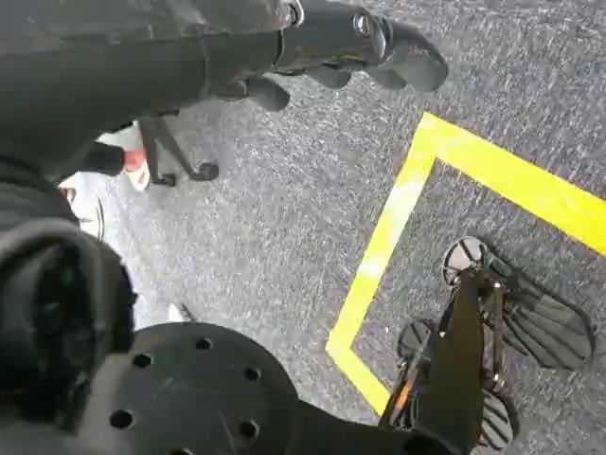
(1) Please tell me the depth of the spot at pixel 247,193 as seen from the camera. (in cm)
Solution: 75.0
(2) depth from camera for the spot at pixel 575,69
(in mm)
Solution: 347
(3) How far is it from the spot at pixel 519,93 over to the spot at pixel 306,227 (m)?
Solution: 0.358
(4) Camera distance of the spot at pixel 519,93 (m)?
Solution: 0.383
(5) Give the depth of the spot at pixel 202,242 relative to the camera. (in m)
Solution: 0.866
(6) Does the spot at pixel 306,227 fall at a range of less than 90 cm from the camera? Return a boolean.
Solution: true
